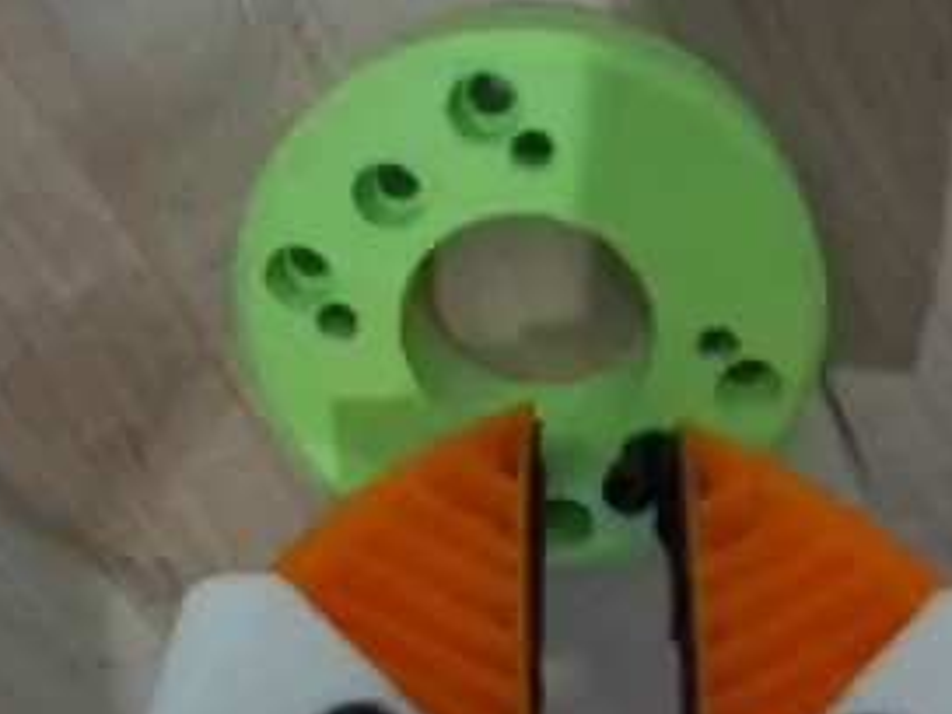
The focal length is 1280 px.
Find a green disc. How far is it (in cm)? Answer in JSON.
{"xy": [530, 113], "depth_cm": 18.0}
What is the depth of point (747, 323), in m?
0.19
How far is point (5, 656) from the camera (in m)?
0.25
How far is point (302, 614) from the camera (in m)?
0.16
